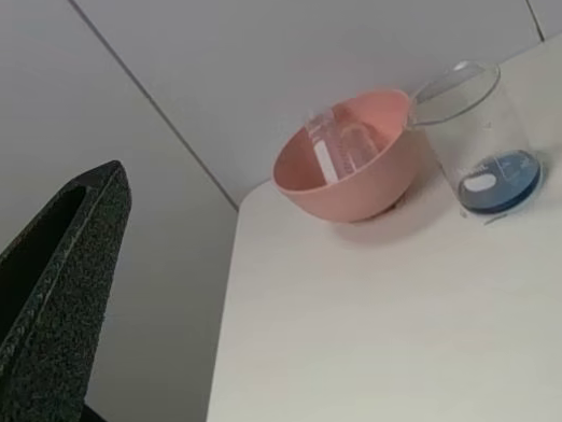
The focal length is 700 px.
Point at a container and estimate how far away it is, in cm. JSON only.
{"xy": [464, 116], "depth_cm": 52.2}
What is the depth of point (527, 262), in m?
0.516
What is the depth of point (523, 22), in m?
0.734
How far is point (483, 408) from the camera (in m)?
0.442
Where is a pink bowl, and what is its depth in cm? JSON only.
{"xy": [359, 197], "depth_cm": 61.1}
